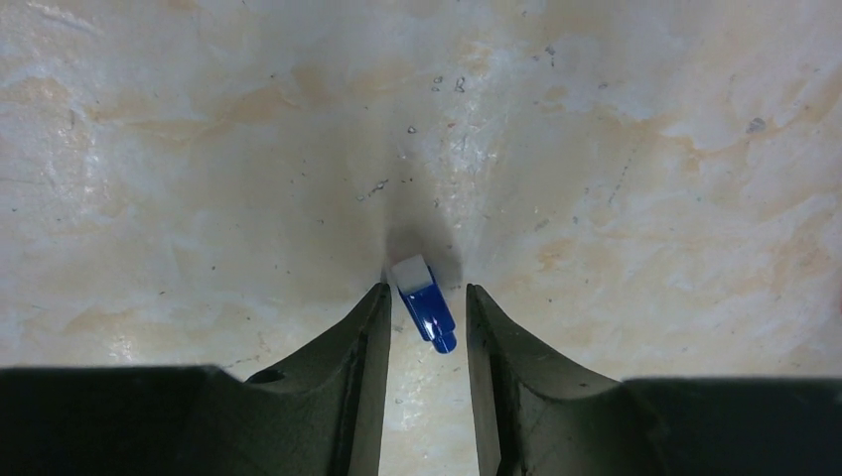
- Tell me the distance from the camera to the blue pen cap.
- 5.9 inches
